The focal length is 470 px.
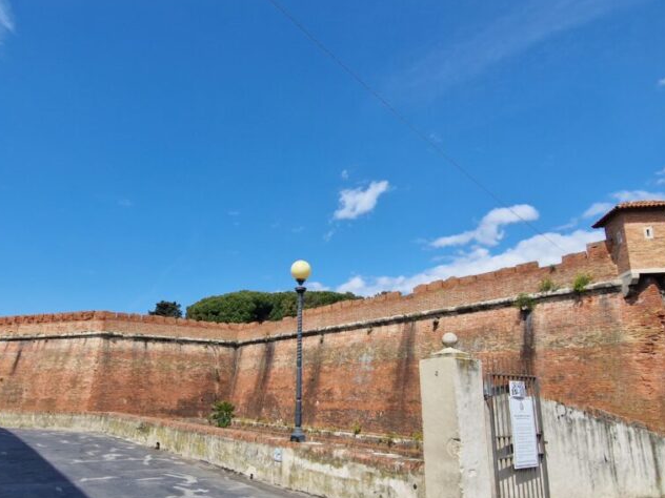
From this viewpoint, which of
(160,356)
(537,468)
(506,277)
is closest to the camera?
(537,468)

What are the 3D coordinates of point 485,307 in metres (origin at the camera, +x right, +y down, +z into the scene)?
(5.57, 2.20, 17.62)

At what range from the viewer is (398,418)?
729 inches

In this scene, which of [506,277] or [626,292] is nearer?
[626,292]

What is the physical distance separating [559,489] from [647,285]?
30.4ft

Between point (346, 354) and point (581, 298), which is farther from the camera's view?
point (346, 354)

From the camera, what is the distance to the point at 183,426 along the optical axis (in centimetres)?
1242

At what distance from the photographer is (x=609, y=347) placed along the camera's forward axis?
14.1 meters

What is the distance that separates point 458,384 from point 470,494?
4.31 feet

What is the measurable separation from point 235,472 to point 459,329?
434 inches

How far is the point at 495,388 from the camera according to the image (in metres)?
6.49

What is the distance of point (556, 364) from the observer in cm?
1514

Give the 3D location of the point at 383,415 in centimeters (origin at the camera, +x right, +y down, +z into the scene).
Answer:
(206, 689, 1915)

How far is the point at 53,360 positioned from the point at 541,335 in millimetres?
25485

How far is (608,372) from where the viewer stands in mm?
13868

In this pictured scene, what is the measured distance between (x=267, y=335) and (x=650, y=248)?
63.6 feet

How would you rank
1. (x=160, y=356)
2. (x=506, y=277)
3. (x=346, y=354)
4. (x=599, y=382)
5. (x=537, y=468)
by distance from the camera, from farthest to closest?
(x=160, y=356) → (x=346, y=354) → (x=506, y=277) → (x=599, y=382) → (x=537, y=468)

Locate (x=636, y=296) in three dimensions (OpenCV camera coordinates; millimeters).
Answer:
(8630, 1425, 14023)

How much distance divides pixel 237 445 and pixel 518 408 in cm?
597

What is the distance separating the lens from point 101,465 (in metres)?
9.82

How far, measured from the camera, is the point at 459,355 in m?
6.13

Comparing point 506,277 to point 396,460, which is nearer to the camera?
point 396,460

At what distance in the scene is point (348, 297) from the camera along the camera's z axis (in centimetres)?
5551
